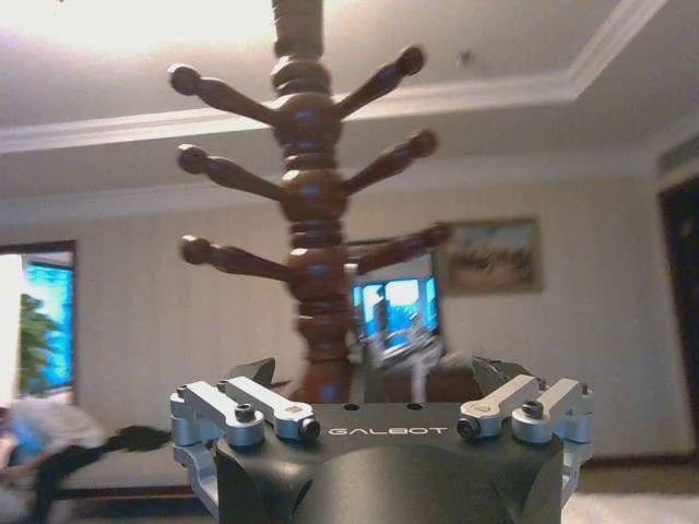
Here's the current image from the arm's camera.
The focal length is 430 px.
Input: Given the stand at <310, 209> and pixel <606, 238>, return the one closer to the camera.
Output: stand at <310, 209>
Input: Of pixel <133, 280> and pixel <564, 34>, which lies nearer to the camera?
Output: pixel <564, 34>
Input: Tell me the distance from the viewpoint to pixel <180, 364>. Report lengths in m.
Output: 3.60
Input: What distance separates pixel <167, 361> from the camera? Report lengths in m.
Output: 3.61
Input: Relative to the camera, is pixel <362, 156> nearer than pixel <334, 66>?
Output: no
